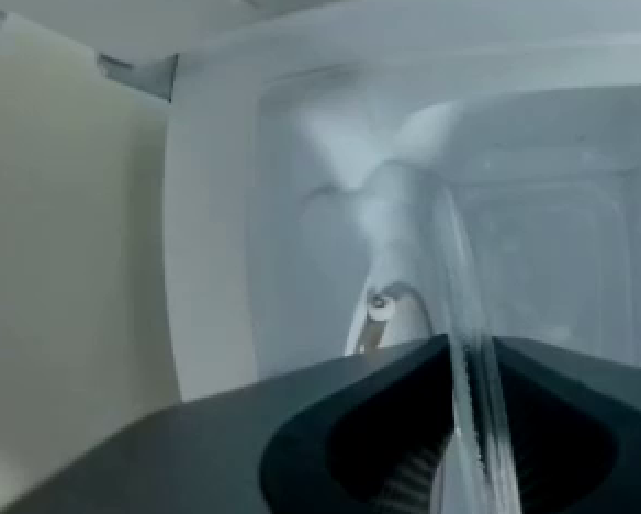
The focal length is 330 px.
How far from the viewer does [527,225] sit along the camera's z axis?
0.245 meters

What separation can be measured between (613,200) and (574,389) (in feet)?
0.802

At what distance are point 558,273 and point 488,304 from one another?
69 mm

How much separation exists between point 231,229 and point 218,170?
18 mm

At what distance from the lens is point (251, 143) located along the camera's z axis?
9.2cm

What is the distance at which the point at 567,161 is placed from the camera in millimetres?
184

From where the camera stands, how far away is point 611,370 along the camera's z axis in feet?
0.184

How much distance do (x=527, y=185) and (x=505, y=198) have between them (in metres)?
0.023

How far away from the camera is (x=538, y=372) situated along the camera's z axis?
69mm

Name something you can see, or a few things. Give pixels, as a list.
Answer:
- glass plate (440,240)

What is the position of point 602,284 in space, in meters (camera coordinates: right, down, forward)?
(0.230, 0.037, 0.215)

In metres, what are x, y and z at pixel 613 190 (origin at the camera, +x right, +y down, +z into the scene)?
(0.234, -0.046, 0.195)

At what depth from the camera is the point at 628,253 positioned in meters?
0.195

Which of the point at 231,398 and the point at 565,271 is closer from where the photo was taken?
the point at 231,398

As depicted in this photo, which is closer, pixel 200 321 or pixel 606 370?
pixel 606 370

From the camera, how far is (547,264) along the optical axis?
0.241 meters

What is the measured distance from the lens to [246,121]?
0.091 m

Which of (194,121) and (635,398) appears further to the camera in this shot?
(194,121)
